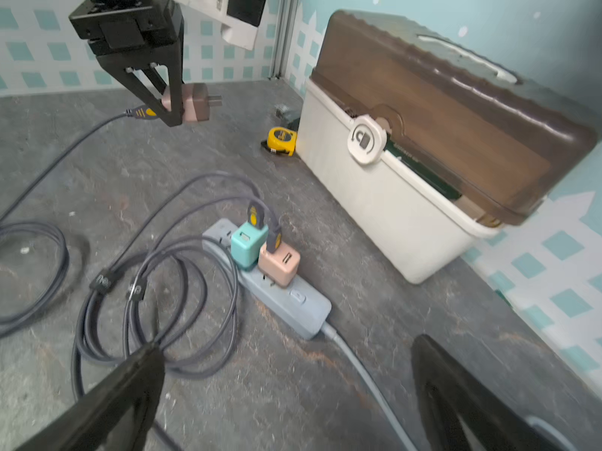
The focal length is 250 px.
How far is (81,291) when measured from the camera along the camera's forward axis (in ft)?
0.851

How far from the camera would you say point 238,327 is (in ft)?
0.924

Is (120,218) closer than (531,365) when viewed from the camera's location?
Yes

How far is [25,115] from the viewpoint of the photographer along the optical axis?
38.7cm

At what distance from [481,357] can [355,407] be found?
18.5cm

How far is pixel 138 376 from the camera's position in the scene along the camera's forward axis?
3.08 inches

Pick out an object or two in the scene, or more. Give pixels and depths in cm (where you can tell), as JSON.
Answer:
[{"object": "pink adapter", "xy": [278, 263], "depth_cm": 25.9}, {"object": "grey cable", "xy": [60, 159]}, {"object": "teal adapter", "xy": [248, 243], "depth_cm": 26.1}, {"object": "yellow tape measure", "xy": [282, 141], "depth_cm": 47.1}, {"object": "power strip", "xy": [289, 304], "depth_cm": 28.3}]

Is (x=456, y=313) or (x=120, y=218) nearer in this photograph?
(x=120, y=218)

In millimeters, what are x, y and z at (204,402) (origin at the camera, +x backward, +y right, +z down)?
(-235, -92, 155)

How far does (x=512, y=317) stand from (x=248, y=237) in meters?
0.393

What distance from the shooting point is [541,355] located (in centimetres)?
36.4

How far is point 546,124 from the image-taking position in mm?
218

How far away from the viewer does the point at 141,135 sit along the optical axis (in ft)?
1.396

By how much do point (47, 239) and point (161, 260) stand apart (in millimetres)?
136

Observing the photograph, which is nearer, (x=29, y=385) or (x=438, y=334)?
(x=29, y=385)

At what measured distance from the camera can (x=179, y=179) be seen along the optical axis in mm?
389

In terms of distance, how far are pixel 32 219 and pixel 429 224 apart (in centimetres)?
48.4

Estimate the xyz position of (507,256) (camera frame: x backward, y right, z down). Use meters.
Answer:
(-0.428, 0.324, 0.045)
